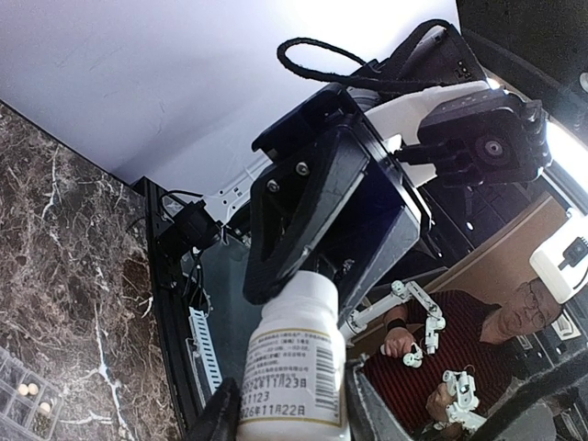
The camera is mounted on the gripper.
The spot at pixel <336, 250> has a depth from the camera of 6.7 inches.
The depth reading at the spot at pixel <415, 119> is 5.5 inches.
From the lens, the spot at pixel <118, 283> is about 17.8 inches away.
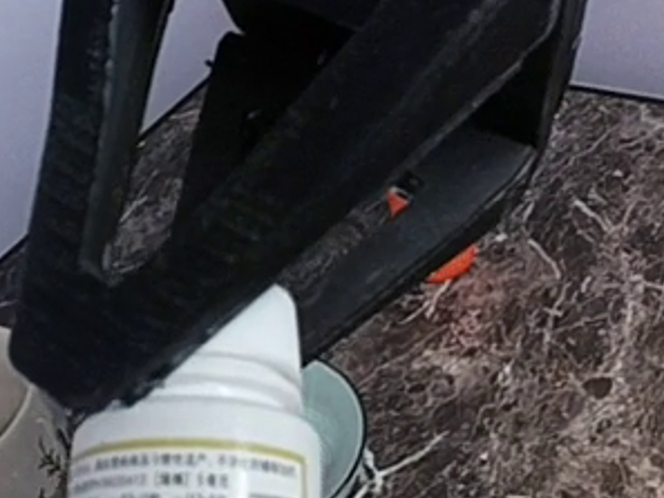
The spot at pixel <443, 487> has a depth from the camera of 15.7 inches.
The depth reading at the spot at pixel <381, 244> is 5.2 inches.
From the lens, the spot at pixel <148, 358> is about 3.4 inches away.
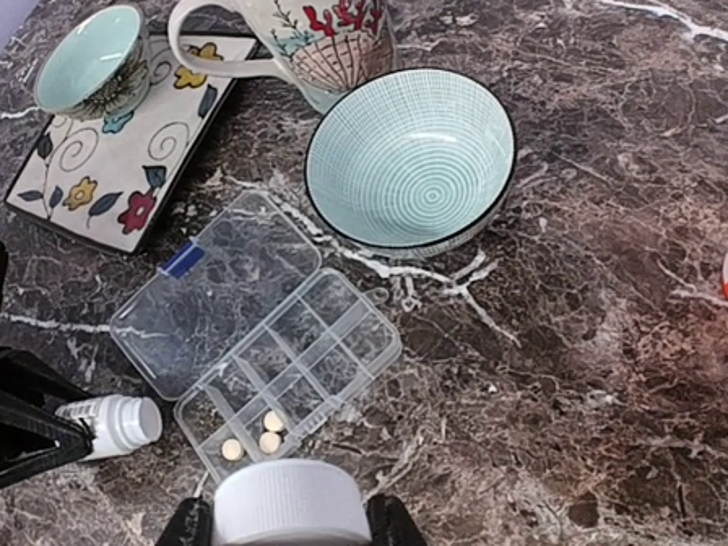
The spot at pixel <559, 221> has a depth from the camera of 11.9 inches.
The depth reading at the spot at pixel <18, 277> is 16.5 inches.
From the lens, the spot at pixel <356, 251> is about 13.1 inches away.
